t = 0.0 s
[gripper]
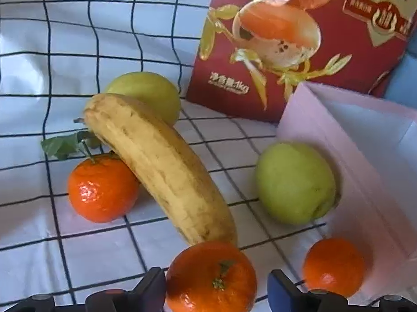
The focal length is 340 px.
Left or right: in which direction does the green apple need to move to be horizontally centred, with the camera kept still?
Left.
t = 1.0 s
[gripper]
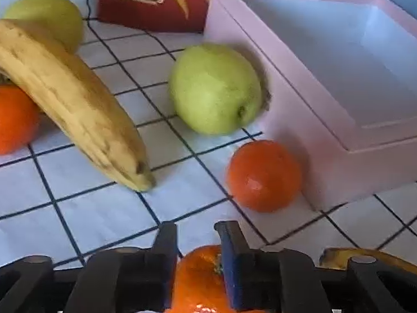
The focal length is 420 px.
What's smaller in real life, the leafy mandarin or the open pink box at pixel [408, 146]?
The leafy mandarin.
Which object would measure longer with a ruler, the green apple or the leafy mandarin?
The green apple.
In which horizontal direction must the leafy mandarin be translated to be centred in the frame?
Right.
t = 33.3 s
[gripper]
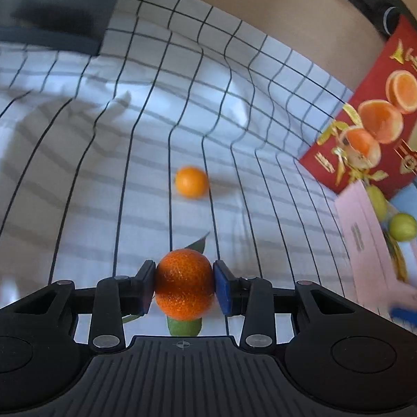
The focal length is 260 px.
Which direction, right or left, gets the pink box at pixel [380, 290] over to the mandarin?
Left.
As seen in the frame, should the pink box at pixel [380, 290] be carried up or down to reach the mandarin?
Up.
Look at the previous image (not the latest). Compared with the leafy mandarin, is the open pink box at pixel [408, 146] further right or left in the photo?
Right.
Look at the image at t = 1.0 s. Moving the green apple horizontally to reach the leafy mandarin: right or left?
Left.
